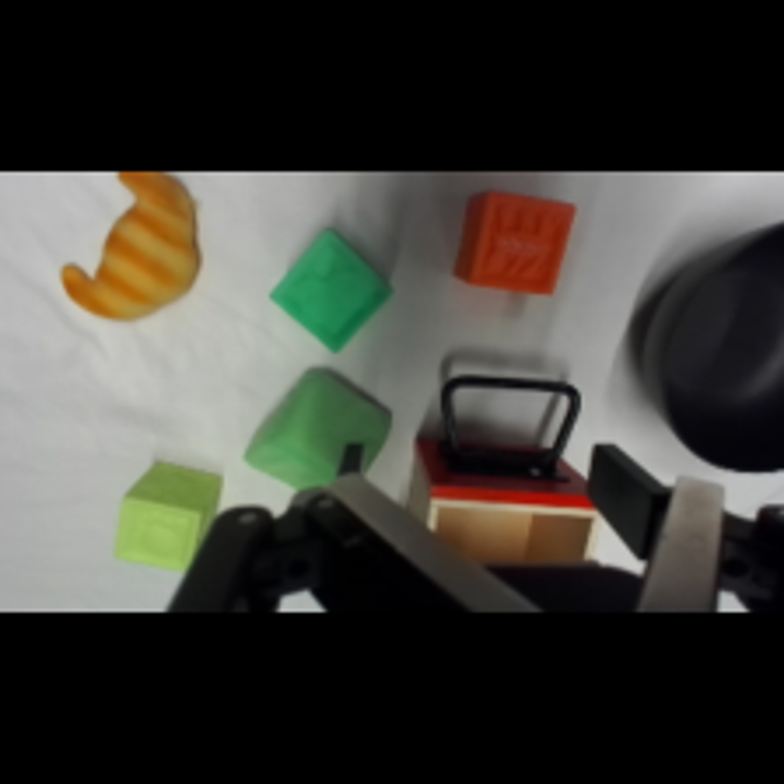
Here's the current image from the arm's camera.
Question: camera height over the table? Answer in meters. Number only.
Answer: 0.326

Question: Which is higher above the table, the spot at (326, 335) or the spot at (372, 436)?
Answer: spot at (326, 335)

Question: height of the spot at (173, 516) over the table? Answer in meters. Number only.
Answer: 0.051

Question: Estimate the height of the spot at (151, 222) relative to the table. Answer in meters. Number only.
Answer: 0.021

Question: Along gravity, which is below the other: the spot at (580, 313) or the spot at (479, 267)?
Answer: spot at (580, 313)

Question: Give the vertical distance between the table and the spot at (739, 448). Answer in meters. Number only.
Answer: 0.056

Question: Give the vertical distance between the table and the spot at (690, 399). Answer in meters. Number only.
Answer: 0.015

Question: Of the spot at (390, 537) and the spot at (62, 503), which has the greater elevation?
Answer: spot at (390, 537)

